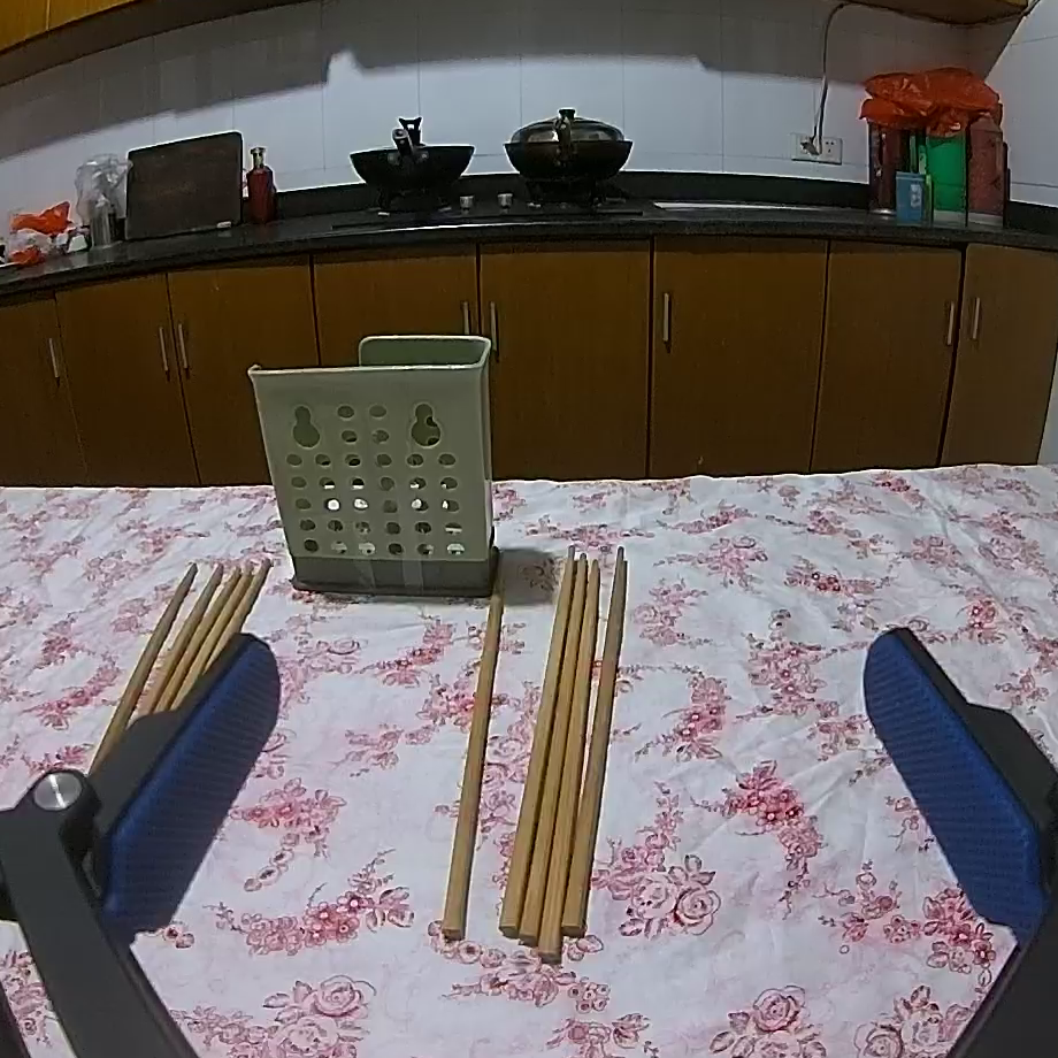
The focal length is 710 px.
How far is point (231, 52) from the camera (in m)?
1.756
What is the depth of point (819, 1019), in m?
0.166
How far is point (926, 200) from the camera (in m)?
1.766
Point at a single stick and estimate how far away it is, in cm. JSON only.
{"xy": [477, 751], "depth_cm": 29.4}
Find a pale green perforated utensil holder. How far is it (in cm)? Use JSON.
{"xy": [380, 466], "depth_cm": 38.5}
